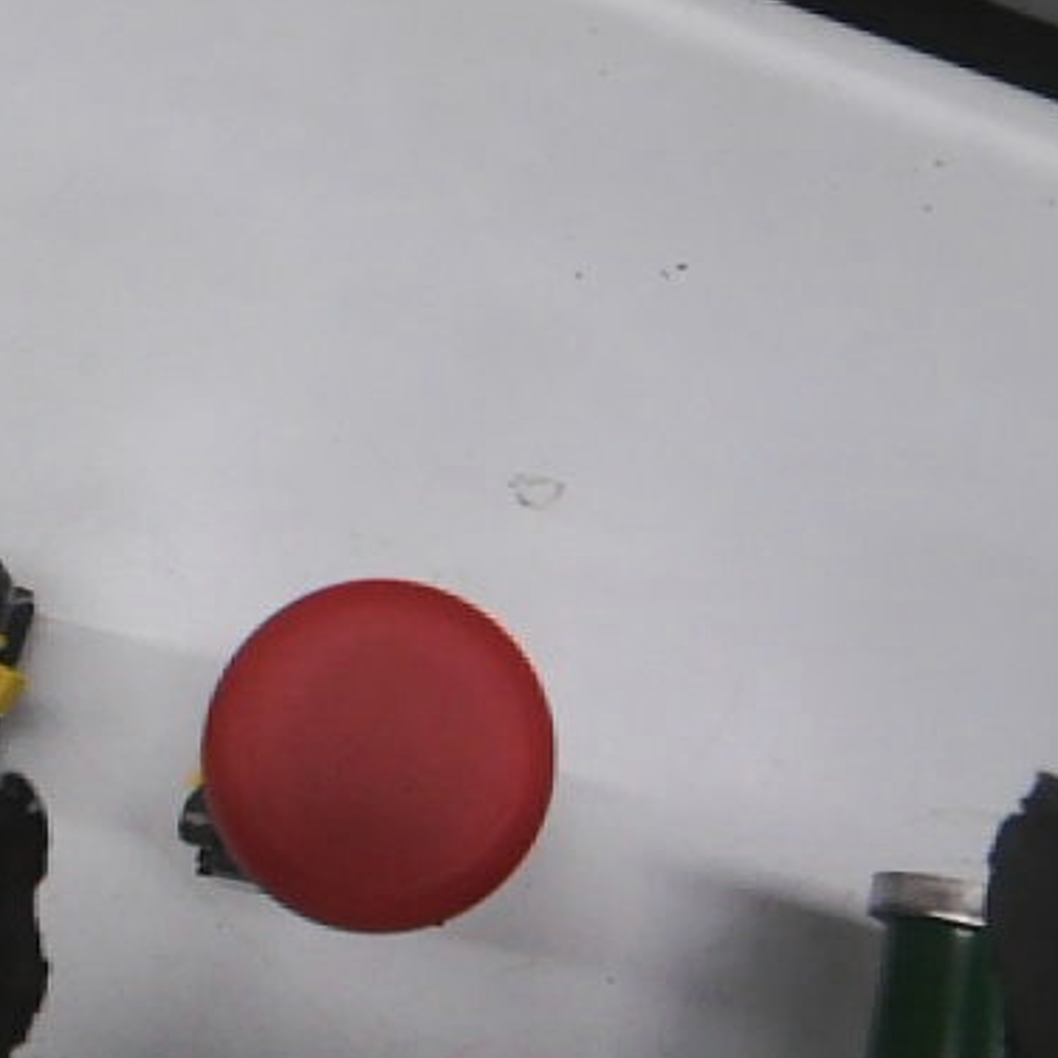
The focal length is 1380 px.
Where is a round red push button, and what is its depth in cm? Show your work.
Location: (379, 754)
Edge pixels: (335, 929), (422, 584)
Apparent span = √((422 - 335)² + (929 - 584)²) = 356 px
True span ≈ 3.9 cm
Distance from the camera = focal length × true span / apparent span = 1380 × 3.9 / 356 = 15.1 cm
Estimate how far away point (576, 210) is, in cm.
26.0
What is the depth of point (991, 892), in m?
0.108
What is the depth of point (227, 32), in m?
0.256
